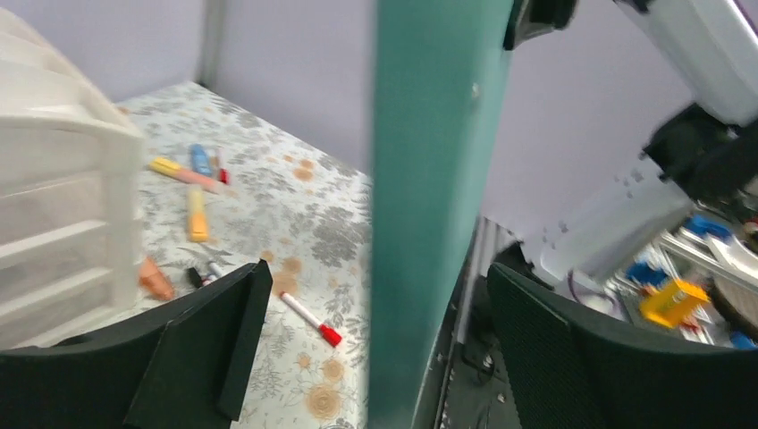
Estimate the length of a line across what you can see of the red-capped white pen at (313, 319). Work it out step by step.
Real size ≈ 10.2 cm
Opposite edges: (284, 292), (338, 343)
Apparent size = √((338 - 284)² + (343 - 292)²) = 74 px
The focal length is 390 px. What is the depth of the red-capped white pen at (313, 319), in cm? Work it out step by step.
Depth = focal length × real size / apparent size = 390 × 10.2 / 74 = 53.8 cm
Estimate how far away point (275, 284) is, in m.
0.542
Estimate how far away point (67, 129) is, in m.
0.271
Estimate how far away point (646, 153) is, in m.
0.454
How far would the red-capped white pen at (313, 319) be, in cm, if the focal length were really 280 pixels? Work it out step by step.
Depth = focal length × real size / apparent size = 280 × 10.2 / 74 = 38.6 cm
